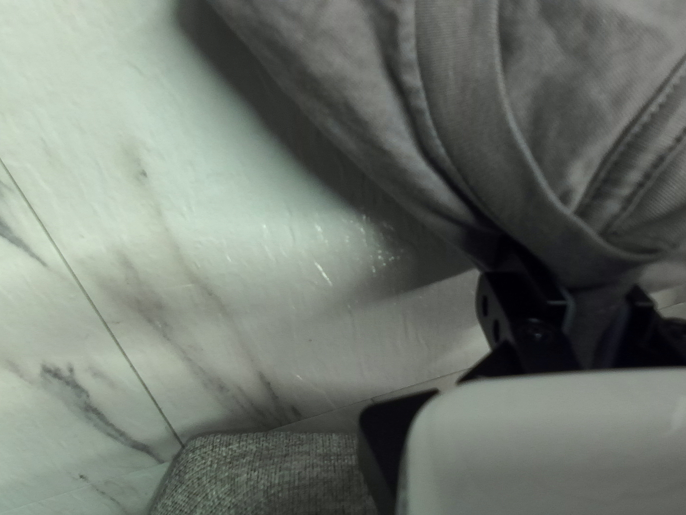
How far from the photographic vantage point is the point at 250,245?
0.19 metres

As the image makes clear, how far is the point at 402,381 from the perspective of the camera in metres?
0.23

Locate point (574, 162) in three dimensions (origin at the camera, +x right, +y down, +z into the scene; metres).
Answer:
(0.054, -0.022, 0.117)

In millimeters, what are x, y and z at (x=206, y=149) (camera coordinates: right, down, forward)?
(-46, -37, 170)

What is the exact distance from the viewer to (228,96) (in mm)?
163

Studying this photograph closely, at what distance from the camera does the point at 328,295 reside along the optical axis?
0.664ft

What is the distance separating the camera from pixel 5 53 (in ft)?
0.49

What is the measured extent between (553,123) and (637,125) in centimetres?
1.8

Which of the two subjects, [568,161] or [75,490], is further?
[75,490]

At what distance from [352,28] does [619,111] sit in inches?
2.50

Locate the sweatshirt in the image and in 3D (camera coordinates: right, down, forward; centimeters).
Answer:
(565, 105), at (5.1, -3.5, 11.5)

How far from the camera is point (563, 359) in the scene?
105 millimetres

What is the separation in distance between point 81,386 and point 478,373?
17.2cm

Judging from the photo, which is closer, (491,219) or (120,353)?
(491,219)

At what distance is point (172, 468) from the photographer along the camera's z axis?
220mm

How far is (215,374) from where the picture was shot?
0.21 m

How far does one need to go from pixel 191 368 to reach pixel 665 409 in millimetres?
177

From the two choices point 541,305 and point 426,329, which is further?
point 426,329
